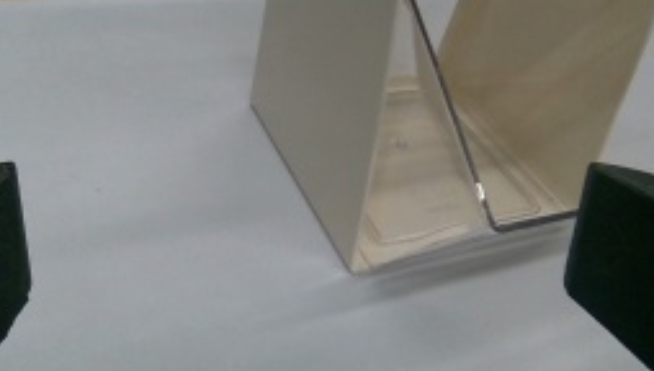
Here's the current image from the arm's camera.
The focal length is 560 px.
**Question:** How much distance separates the camera from the spot at pixel (194, 343) in mm? Say it as you would aloud.
**Answer:** Two hundred five millimetres

**Question:** From where this photo was taken, how far away is the box at (333, 101) in mm? Say it as you would aloud.
**Answer:** Two hundred forty-one millimetres

**Question:** how far away is the spot at pixel (160, 294) from the camera in this shot
I need it in mm. Say it as you would aloud.
**Answer:** Two hundred seventeen millimetres

**Question:** Distance of the box at (333, 101) relative to the spot at pixel (160, 294) in mm? Say it as you would aloud.
**Answer:** One hundred seven millimetres

**Question:** If you measured straight from the spot at pixel (127, 106) to the spot at pixel (302, 155) with a ruler, what would you get in mm? Say it as you would aloud.
**Answer:** One hundred four millimetres

**Question:** Is the spot at pixel (585, 338) further away from the camera than the spot at pixel (45, 243)?
**Answer:** Yes

**Question:** Along the viewing direction, how far away is the spot at pixel (127, 106) in mm? Say it as you would aloud.
**Answer:** Two hundred ninety-seven millimetres

